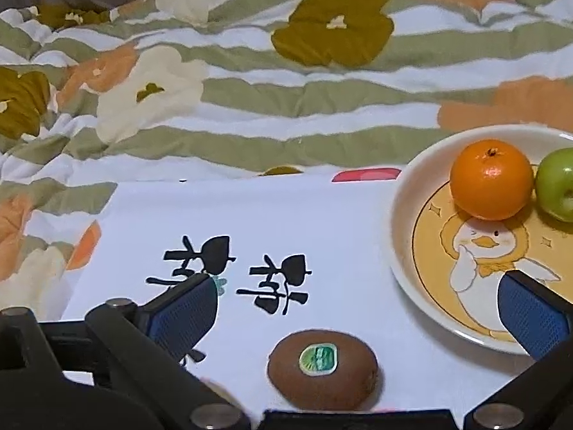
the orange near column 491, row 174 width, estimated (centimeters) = 6.1
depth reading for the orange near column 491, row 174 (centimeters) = 32.4
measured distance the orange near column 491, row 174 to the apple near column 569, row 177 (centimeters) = 5.7
